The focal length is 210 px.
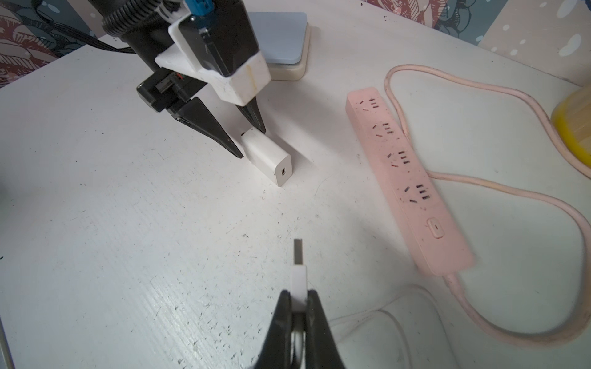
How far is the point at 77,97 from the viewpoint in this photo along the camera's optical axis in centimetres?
35.3

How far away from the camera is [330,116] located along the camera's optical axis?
1.010 ft

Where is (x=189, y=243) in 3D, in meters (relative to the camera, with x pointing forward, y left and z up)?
(0.237, 0.122, -0.065)

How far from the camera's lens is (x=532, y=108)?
0.292m

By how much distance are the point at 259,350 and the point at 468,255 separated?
0.209m

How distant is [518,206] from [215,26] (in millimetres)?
339

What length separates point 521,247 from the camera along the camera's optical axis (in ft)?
0.713

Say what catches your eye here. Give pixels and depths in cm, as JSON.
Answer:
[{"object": "white charger adapter", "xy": [271, 160], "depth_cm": 23.4}, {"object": "electronic scale", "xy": [281, 38], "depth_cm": 34.1}, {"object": "white USB plug", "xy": [299, 266], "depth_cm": 9.8}, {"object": "pink power strip", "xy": [410, 181], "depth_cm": 22.6}]

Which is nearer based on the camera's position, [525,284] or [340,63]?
[525,284]

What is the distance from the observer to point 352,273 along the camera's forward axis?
0.215 metres

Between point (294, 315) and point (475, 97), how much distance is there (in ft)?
1.284

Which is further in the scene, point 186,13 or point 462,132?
point 462,132

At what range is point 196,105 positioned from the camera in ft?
0.601

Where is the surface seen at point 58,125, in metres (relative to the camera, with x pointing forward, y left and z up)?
(0.326, 0.376, 0.083)

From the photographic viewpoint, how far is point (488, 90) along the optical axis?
0.316 metres

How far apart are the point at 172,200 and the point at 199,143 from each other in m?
0.083

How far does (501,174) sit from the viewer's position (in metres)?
0.255
